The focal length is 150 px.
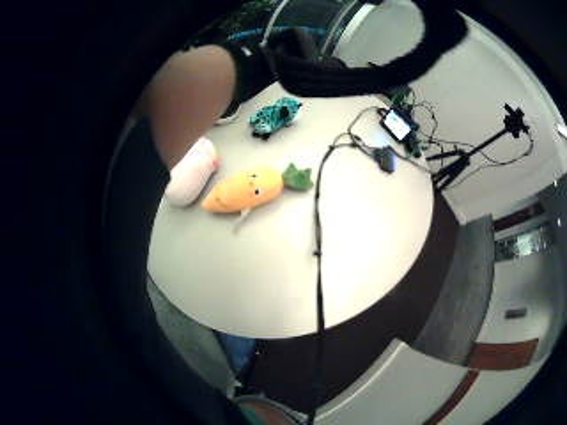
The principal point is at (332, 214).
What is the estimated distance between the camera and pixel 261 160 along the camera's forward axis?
0.277 metres

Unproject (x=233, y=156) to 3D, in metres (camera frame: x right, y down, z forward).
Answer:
(-0.225, -0.130, 0.261)

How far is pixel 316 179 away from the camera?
301mm

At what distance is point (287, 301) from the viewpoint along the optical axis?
206 millimetres

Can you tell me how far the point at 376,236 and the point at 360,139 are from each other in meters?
0.275

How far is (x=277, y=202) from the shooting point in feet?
0.856

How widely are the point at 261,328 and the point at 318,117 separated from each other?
524 millimetres

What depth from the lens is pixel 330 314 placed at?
216mm

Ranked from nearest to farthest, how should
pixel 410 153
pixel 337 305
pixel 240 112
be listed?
pixel 337 305 → pixel 240 112 → pixel 410 153

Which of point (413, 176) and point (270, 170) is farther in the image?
point (413, 176)

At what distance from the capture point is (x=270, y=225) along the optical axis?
0.243 m

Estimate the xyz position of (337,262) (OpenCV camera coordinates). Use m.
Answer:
(0.009, 0.088, 0.254)

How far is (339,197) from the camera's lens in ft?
0.991

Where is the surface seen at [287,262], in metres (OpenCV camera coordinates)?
(-0.075, 0.083, 0.230)

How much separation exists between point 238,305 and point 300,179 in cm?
25.8

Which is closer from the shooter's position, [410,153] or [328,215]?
[328,215]

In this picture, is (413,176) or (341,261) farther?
(413,176)

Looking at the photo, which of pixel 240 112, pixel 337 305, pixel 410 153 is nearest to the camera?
pixel 337 305

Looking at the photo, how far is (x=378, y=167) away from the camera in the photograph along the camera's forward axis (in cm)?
36.9

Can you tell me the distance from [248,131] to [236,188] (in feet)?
0.695

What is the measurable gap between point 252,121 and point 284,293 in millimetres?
371

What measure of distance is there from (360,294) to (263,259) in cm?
18.7

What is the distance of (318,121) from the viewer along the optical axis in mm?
366
